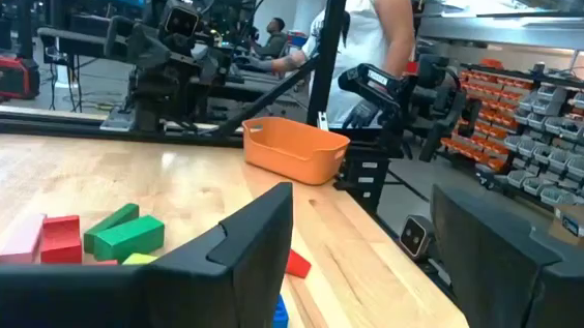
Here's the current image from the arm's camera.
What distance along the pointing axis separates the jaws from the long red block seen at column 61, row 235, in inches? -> Approximately 7.3 inches.
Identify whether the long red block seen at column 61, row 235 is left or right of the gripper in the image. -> Left.
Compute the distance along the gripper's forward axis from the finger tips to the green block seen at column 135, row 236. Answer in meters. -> Estimated 0.200 meters.
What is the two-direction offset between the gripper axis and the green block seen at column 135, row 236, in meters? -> Move the gripper 0.219 meters left and 0.155 meters down.
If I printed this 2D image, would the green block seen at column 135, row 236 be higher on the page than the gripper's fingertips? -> No.
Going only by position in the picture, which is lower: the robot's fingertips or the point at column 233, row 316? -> In the picture, the point at column 233, row 316 appears lower than the robot's fingertips.
